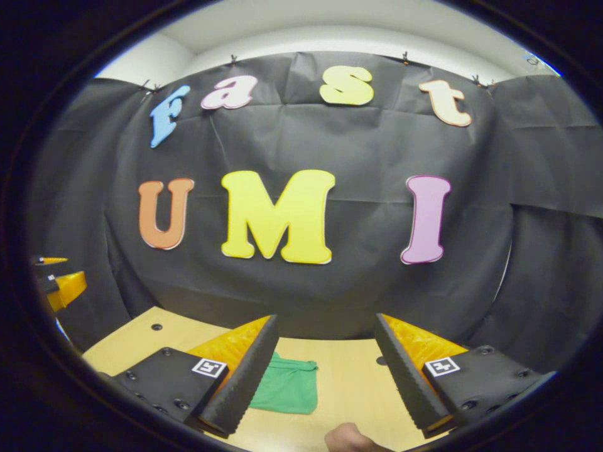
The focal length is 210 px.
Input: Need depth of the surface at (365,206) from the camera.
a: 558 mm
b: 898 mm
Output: a: 558 mm
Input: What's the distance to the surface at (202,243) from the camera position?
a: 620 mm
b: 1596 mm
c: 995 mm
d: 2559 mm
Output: a: 620 mm
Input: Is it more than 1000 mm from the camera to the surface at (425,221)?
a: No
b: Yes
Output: a: No
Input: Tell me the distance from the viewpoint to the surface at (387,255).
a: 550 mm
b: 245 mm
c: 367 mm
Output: a: 550 mm
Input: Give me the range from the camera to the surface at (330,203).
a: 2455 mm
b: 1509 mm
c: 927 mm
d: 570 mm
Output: d: 570 mm
